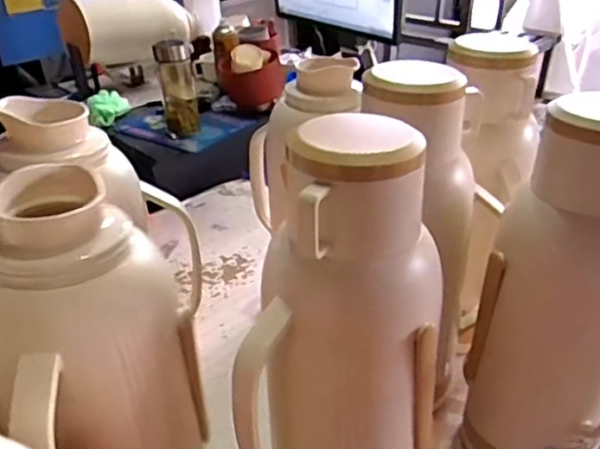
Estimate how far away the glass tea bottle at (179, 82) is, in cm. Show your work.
Opposite edges: (170, 38), (183, 138)
Actual span: about 21.8 cm
Span in pixels = sqrt((183 - 170)^2 + (138 - 38)^2) = 101 px
Focal length: about 590 px
Distance from the camera = focal length * actual span / span in pixels = 590 * 21.8 / 101 = 127.3 cm
